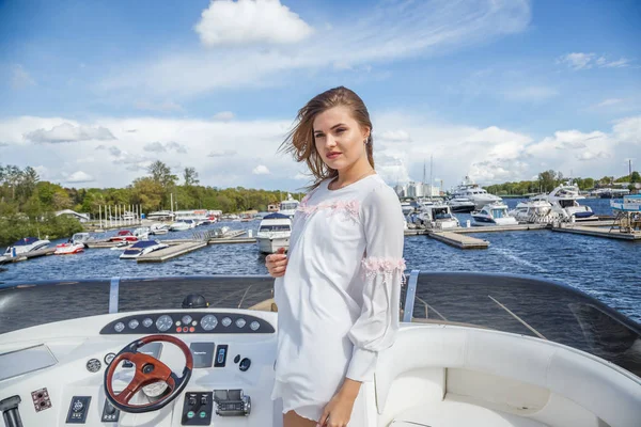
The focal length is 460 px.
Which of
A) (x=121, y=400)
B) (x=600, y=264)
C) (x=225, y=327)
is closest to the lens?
(x=121, y=400)

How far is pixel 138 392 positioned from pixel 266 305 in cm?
99

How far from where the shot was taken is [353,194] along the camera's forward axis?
1314mm

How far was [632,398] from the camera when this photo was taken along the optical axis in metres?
1.75

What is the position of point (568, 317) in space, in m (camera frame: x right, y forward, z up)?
(1.31, 2.43, -0.55)

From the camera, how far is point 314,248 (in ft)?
4.30

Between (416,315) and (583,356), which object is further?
(416,315)

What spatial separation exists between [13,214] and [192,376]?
5647cm

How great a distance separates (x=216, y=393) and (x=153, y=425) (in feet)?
1.10

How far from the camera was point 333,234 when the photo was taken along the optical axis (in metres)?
1.29

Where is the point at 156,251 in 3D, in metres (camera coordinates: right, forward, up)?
(-12.41, 34.78, -2.87)

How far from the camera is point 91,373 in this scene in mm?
2389

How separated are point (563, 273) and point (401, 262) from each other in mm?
25904

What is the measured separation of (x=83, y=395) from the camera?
233 centimetres

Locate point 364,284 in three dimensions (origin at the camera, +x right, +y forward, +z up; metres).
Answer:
(0.12, 1.26, -0.19)

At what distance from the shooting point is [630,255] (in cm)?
2822

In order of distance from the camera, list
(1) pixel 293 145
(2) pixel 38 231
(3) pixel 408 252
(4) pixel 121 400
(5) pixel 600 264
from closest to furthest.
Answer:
(1) pixel 293 145 < (4) pixel 121 400 < (5) pixel 600 264 < (3) pixel 408 252 < (2) pixel 38 231

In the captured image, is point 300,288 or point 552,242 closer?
point 300,288

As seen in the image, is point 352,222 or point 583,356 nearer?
point 352,222

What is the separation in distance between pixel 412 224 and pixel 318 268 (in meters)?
44.8

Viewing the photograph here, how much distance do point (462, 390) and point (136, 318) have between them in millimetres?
1918

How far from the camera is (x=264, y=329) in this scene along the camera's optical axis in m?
2.50

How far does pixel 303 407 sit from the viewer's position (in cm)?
129
